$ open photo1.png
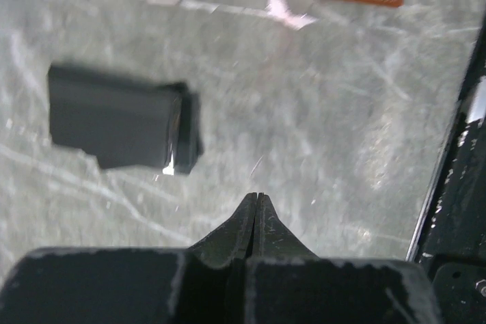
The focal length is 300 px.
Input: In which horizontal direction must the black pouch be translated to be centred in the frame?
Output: right
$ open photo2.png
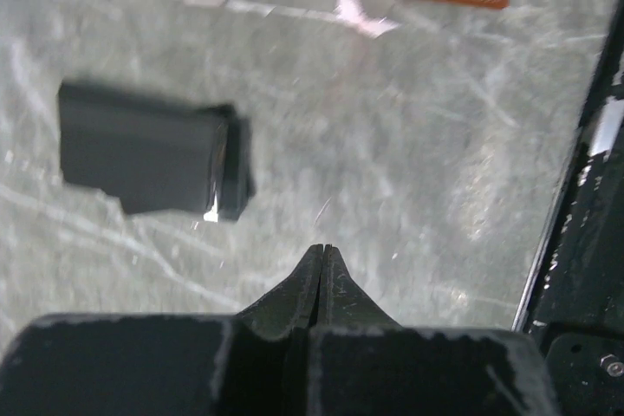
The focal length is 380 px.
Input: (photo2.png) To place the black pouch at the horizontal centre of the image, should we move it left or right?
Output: right
